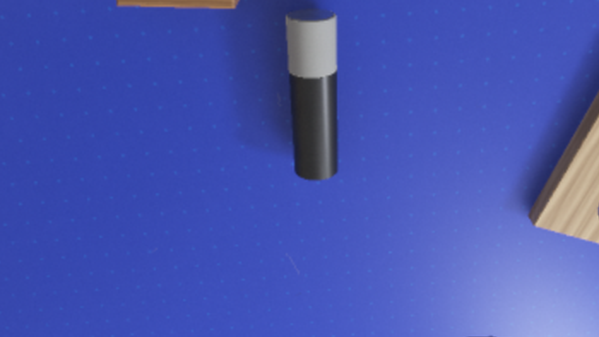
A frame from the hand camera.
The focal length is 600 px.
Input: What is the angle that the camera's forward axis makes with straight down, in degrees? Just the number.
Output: 29
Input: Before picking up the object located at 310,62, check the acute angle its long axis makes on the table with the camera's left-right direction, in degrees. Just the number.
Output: 87
